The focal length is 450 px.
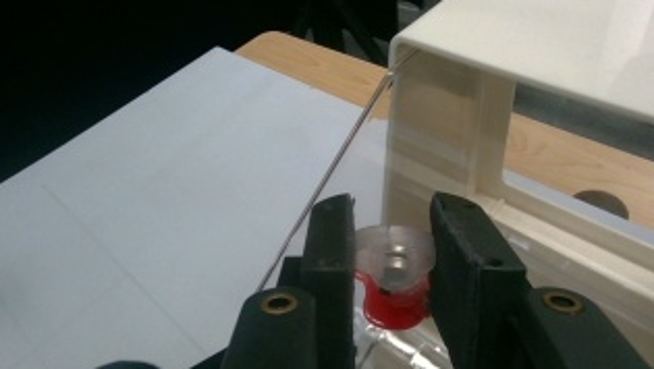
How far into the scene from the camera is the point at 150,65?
1049mm

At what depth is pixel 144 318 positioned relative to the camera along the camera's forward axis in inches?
15.09

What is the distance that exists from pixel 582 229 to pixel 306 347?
7.65 inches

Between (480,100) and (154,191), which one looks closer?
(480,100)

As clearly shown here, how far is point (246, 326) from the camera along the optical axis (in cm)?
6.6

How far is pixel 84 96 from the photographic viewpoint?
3.121 ft

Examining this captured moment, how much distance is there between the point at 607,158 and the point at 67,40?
93.5 cm

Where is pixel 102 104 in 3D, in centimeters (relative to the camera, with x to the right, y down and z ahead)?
(-47.0, -16.7, 98.4)

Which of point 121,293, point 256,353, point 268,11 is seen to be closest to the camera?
point 256,353

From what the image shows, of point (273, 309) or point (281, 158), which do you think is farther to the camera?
point (281, 158)

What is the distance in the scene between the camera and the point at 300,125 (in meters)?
0.522

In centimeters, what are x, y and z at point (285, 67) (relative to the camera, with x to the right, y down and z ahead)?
(-5.6, -16.2, 64.1)

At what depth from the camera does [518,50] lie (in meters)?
0.124

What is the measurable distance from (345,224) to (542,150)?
41.1cm

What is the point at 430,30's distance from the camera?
0.451ft

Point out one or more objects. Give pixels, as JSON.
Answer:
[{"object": "clear cap", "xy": [393, 274]}]

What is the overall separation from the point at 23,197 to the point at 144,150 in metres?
0.138

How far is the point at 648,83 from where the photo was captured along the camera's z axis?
4.32 inches
